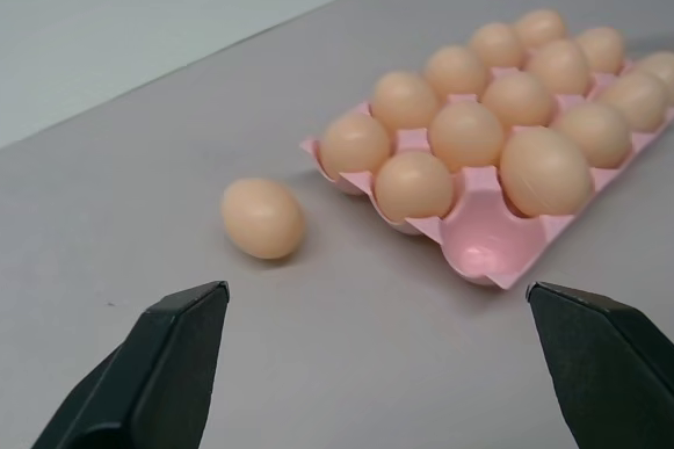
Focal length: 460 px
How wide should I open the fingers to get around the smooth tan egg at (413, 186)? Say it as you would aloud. Four centimetres.
